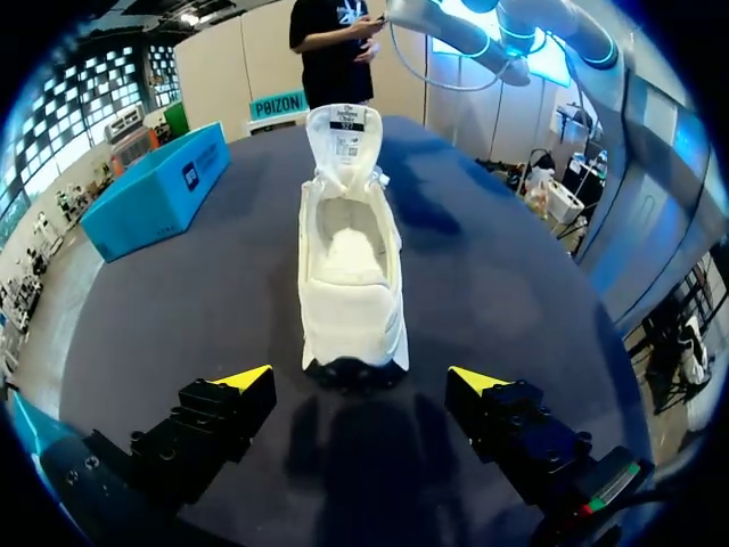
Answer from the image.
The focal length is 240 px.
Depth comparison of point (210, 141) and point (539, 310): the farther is point (210, 141).
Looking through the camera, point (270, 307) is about 24.8cm away.
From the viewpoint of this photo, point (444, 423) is 16.5cm away.
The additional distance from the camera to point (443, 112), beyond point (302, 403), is 151.4cm.
